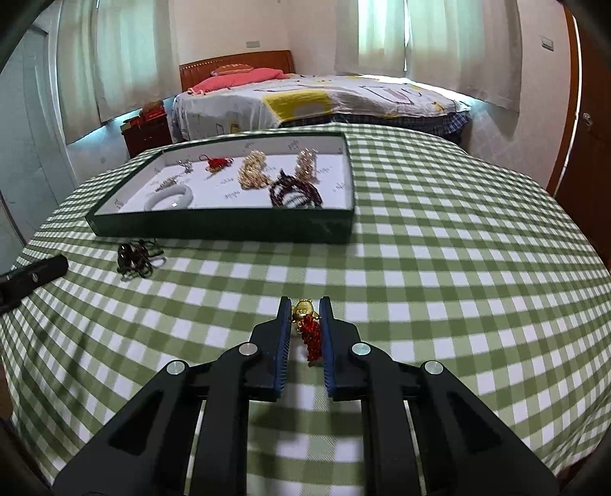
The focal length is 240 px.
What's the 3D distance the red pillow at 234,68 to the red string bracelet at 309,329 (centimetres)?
249.2 centimeters
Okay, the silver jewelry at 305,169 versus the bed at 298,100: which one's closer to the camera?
the silver jewelry
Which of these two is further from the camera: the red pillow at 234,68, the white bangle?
the red pillow
